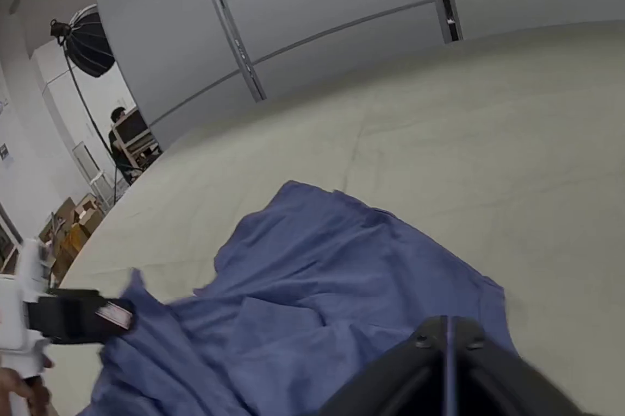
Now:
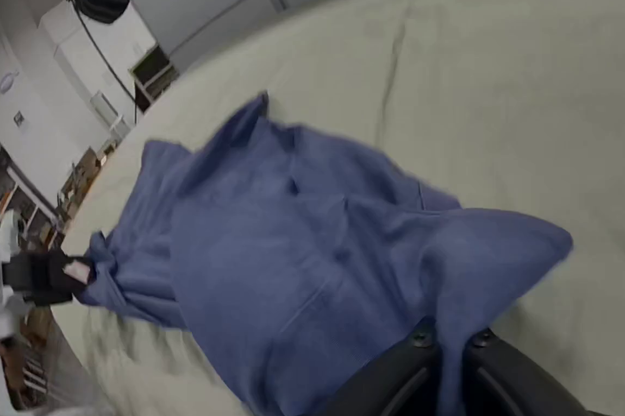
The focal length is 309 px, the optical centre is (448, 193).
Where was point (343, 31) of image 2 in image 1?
[297, 168]
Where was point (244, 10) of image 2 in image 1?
[222, 92]
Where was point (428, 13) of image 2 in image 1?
[370, 160]
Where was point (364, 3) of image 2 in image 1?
[321, 127]
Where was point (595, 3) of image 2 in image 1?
[523, 153]
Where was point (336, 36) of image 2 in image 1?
[291, 172]
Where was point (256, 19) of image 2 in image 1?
[234, 102]
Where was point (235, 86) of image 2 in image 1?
[204, 206]
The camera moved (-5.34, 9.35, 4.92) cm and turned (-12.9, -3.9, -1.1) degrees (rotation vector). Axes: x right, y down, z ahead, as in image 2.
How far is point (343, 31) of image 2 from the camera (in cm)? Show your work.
In image 1: (297, 168)
Lens distortion: too large to triangulate
Depth ≈ 40.7 cm
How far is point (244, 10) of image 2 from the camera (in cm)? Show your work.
In image 1: (222, 92)
Lens distortion: too large to triangulate
Depth ≈ 117.5 cm
